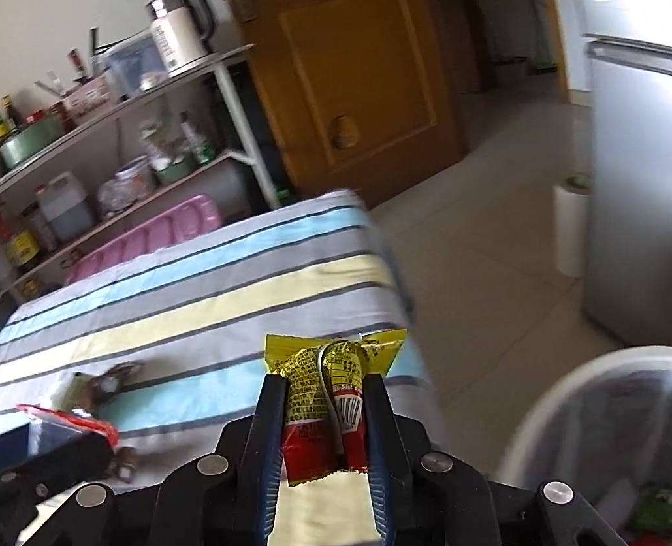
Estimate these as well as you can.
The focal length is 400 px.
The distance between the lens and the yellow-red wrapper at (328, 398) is 111 millimeters.
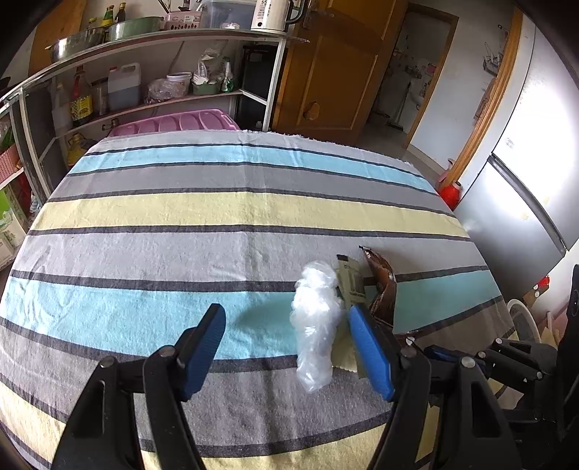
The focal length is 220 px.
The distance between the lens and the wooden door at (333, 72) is 922 millimeters.
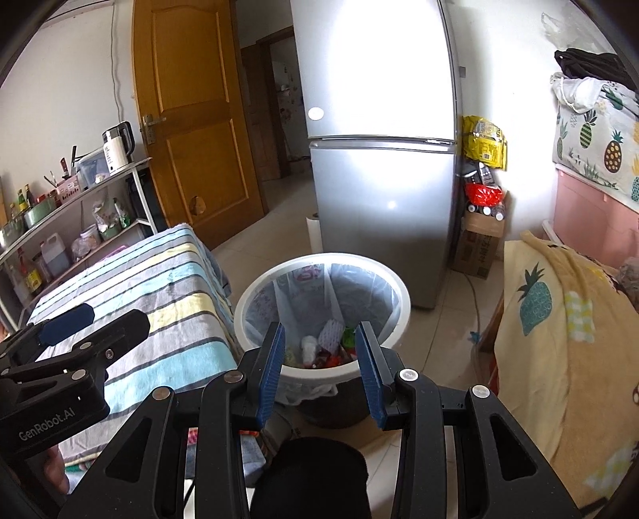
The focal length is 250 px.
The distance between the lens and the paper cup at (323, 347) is 425 millimeters.
